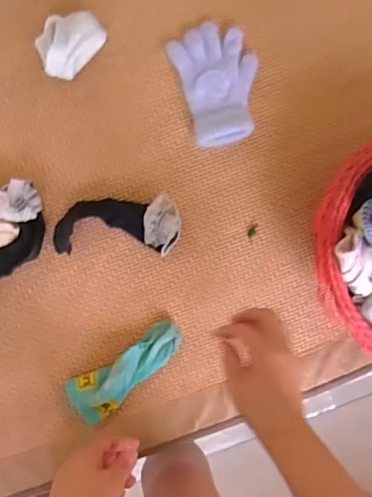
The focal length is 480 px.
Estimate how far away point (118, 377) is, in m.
0.60
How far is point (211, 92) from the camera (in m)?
0.58
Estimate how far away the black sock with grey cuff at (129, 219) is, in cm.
60.4
